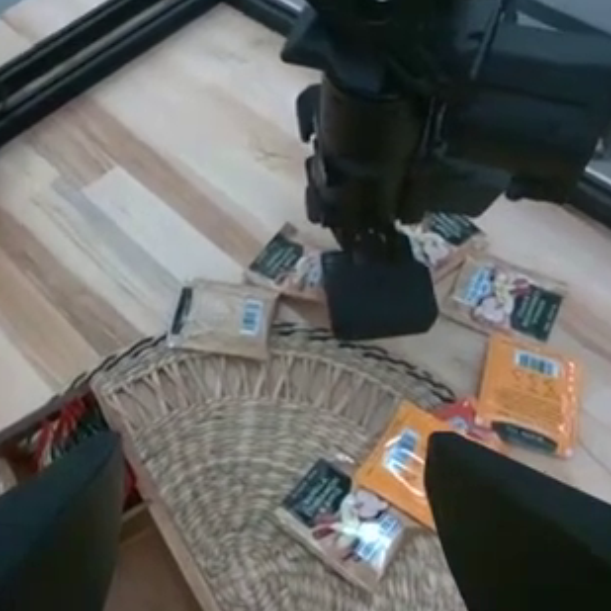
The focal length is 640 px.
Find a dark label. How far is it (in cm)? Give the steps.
Pixel: (315, 499)
Edge pixels: (297, 519), (340, 471)
Apparent span = sqrt((340 - 297)^2 + (519 - 471)^2) = 64 px
True span: about 4.3 cm
Distance from the camera = focal length * true span / apparent span = 640 * 4.3 / 64 = 43.0 cm
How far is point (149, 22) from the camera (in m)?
0.657
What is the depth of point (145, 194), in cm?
56.3
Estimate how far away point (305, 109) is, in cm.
44.3
